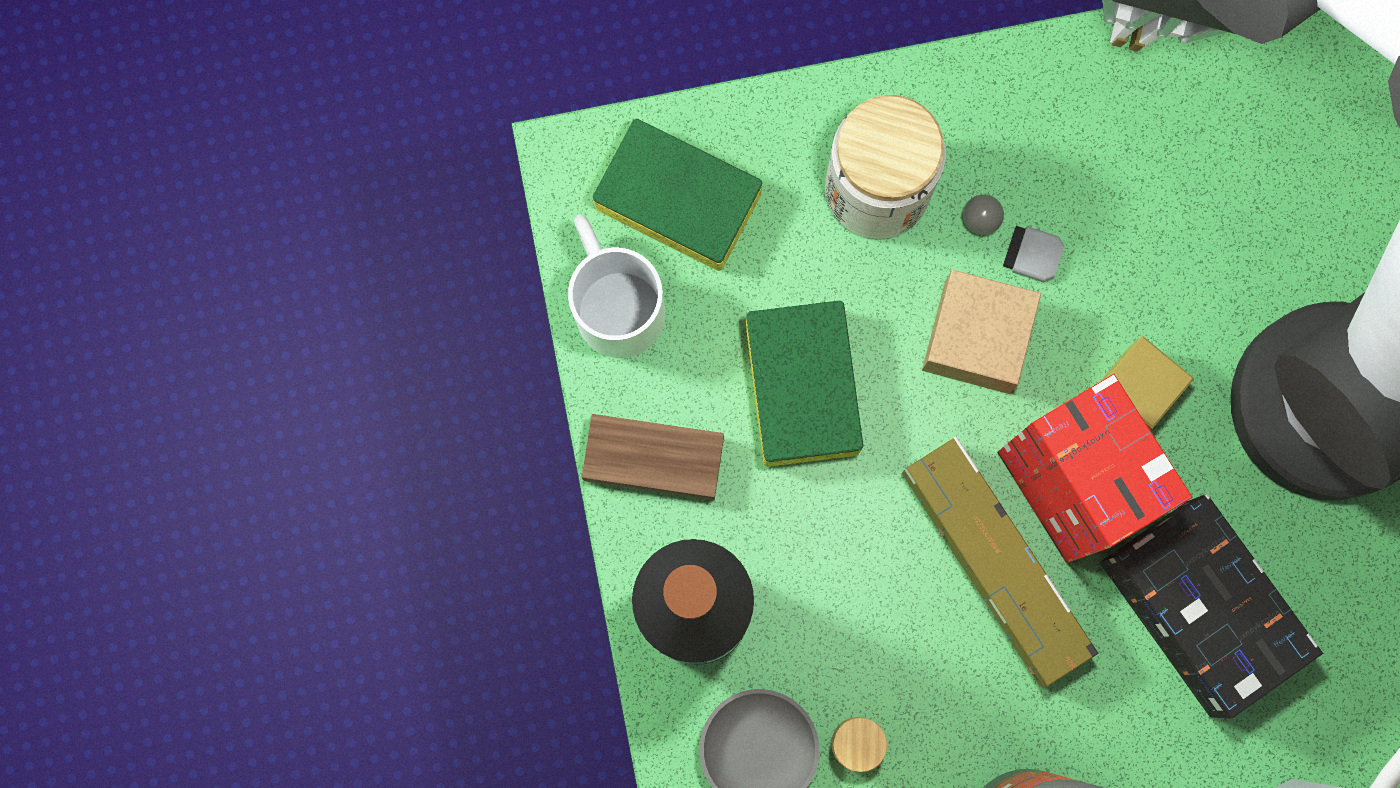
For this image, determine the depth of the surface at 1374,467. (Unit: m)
1.23m
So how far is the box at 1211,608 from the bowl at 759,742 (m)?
0.33m
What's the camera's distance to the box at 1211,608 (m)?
1.33m
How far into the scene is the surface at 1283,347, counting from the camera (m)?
1.38m
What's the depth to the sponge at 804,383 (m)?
1.38m
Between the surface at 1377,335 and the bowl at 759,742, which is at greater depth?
The bowl at 759,742
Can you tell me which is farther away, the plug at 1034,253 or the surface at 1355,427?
The plug at 1034,253
